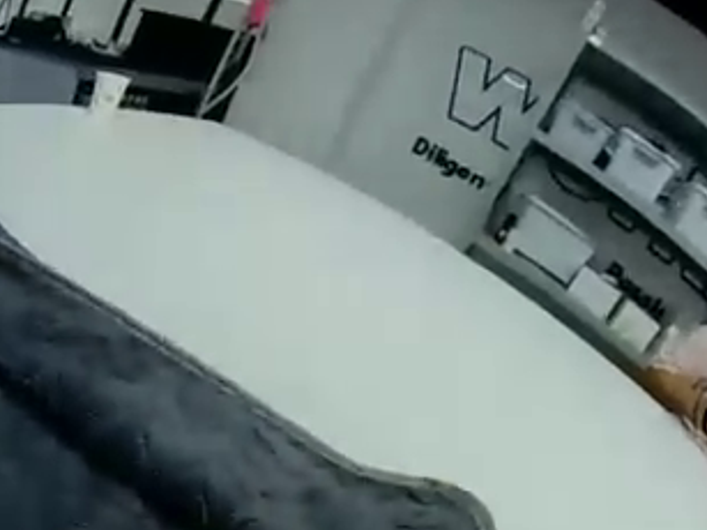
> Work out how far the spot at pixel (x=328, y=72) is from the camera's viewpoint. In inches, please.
Approximately 110.8 inches
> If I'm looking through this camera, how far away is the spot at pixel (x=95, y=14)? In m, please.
Approximately 4.038 meters
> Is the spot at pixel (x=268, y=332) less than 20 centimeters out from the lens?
No
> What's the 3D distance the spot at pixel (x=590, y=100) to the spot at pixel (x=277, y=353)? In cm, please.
Approximately 270.2 centimeters
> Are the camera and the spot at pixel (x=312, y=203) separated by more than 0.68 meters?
Yes
